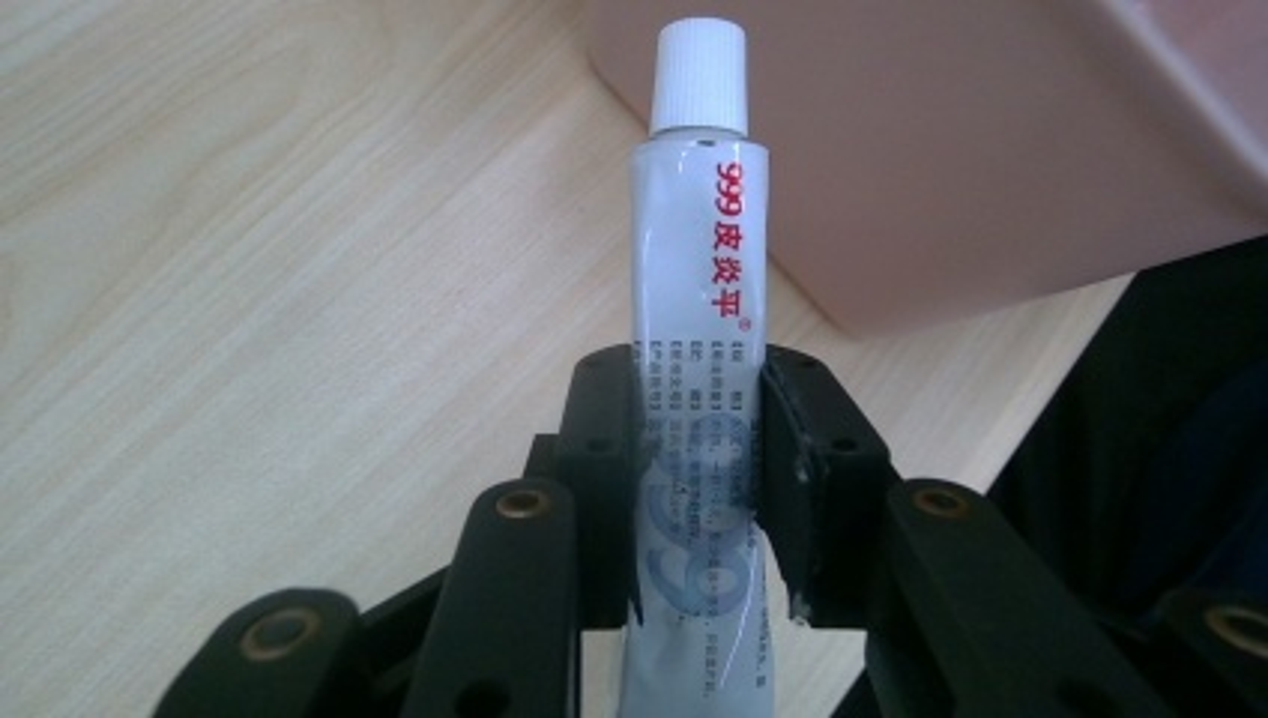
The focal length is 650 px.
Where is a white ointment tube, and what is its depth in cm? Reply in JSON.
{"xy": [698, 300], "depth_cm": 9.7}
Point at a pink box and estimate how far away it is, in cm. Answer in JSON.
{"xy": [925, 148], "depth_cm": 13.3}
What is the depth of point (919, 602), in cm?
6.3
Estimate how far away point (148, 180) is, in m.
0.177
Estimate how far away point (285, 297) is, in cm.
18.1
